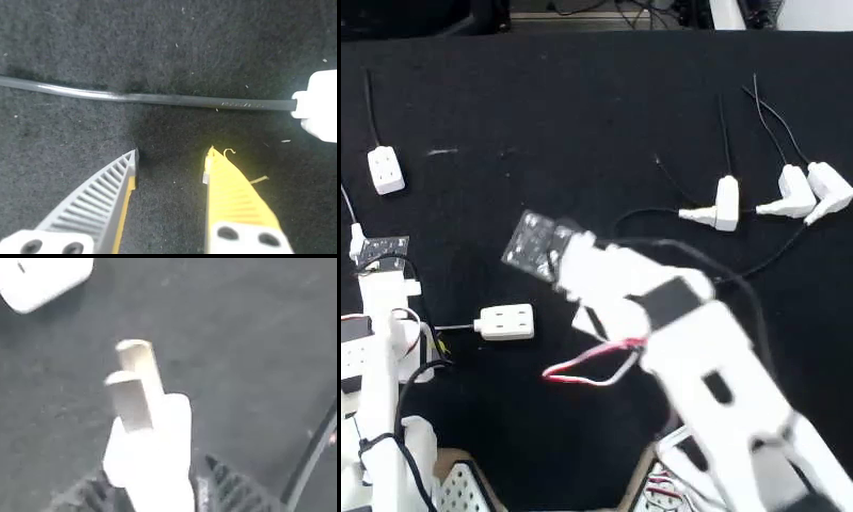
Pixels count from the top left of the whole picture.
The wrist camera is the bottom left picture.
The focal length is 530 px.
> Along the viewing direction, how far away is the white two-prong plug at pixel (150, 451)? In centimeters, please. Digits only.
11.0
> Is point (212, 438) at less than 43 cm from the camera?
yes
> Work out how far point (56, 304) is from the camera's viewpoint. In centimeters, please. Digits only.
17.9
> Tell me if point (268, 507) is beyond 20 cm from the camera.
no
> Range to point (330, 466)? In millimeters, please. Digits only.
205
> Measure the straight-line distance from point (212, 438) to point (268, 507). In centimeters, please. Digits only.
9.0
